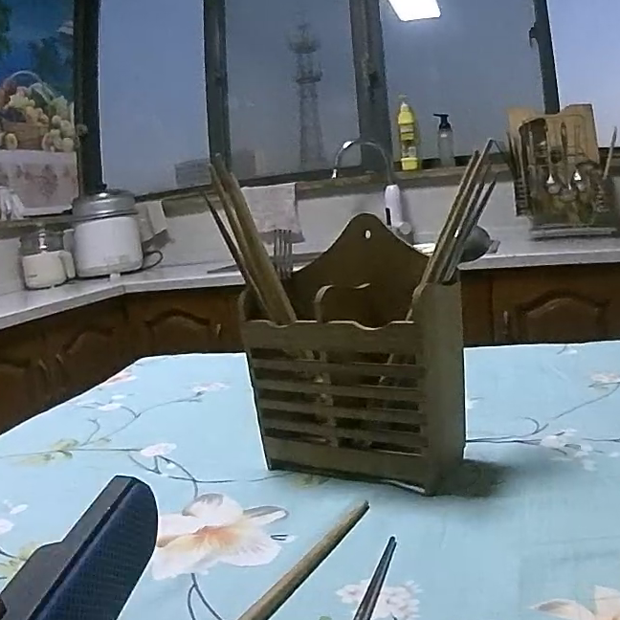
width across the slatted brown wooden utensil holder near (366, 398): 156 millimeters
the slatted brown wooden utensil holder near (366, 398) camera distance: 387 millimeters
